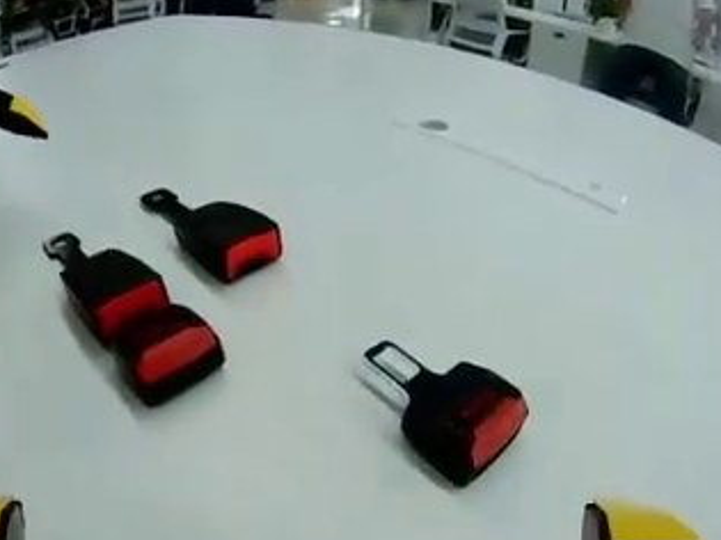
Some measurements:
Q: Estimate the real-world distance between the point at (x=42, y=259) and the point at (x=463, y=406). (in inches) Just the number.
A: 13.4
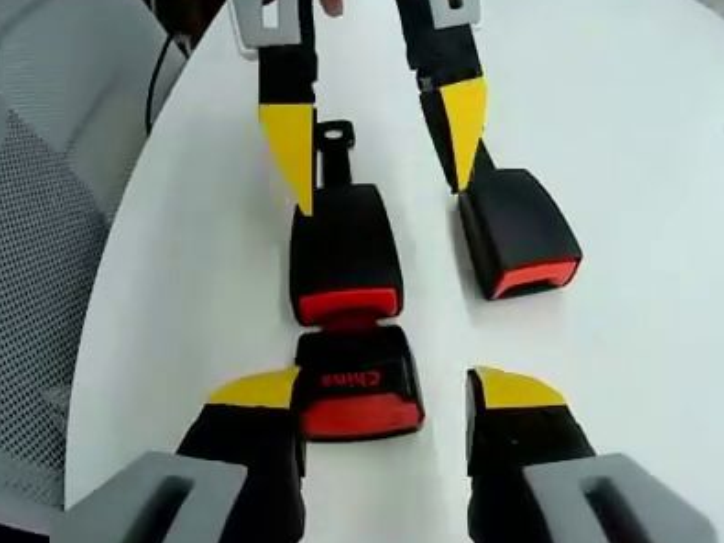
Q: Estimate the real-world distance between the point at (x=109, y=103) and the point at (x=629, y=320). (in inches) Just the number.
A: 16.6
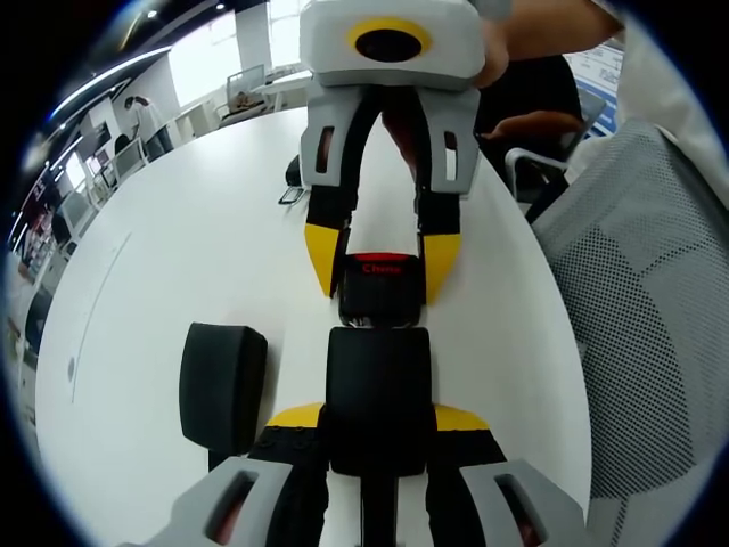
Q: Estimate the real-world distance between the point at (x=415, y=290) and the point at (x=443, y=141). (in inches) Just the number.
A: 3.4
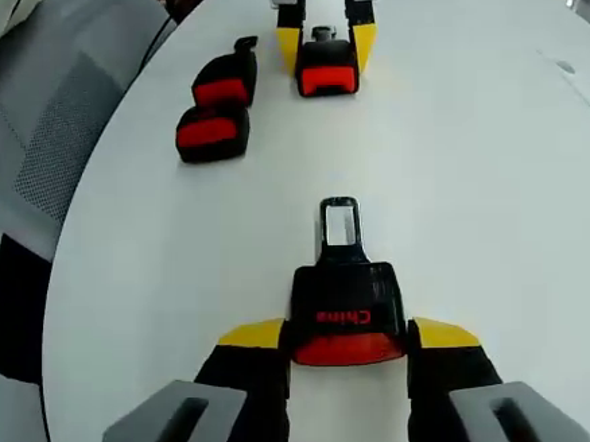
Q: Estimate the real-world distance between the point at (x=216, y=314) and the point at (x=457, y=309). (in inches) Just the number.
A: 5.2
